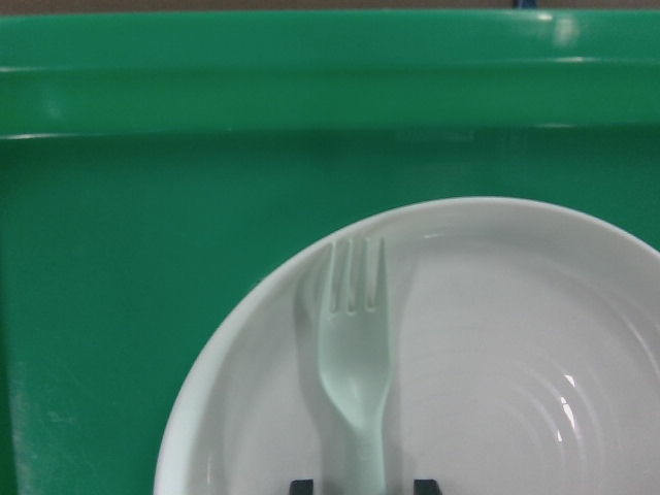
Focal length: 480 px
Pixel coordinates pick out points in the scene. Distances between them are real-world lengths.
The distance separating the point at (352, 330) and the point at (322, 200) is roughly 4.2 cm.
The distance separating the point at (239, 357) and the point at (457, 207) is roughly 7.6 cm.
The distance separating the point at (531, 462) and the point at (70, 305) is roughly 15.6 cm.
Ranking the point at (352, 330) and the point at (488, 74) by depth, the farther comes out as the point at (352, 330).
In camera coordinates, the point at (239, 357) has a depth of 14.1 cm.
